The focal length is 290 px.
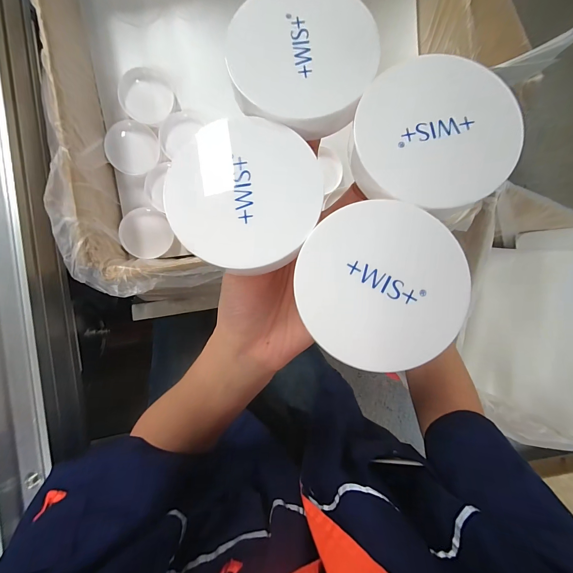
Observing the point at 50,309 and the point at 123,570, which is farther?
the point at 50,309

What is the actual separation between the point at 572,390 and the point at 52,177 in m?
1.072

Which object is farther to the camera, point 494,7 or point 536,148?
point 536,148

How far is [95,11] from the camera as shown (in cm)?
42.0

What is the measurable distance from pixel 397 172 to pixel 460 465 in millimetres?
277

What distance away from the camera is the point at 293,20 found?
0.147 meters

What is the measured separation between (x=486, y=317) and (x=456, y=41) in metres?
0.739

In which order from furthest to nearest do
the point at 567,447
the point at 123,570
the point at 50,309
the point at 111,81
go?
the point at 567,447
the point at 111,81
the point at 50,309
the point at 123,570

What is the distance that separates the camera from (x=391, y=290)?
13.0 cm

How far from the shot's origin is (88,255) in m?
0.358

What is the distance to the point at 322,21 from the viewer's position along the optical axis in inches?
5.81

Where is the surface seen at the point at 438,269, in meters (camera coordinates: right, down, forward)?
(0.068, -0.007, 0.130)

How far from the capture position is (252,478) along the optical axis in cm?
28.1

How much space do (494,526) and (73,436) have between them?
0.476 m

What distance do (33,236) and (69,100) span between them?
177 millimetres

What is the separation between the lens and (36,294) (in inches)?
14.60

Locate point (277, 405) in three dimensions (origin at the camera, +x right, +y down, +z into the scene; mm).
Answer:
(-16, 206, 502)

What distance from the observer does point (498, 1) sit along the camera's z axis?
3.349 ft

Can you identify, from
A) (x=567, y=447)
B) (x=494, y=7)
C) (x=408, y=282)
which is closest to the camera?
(x=408, y=282)

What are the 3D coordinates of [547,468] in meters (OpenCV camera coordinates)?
(1.024, 0.712, 1.143)

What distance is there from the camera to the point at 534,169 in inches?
52.11

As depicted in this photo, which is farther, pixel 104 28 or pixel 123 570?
pixel 104 28

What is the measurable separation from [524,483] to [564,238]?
31.22 inches
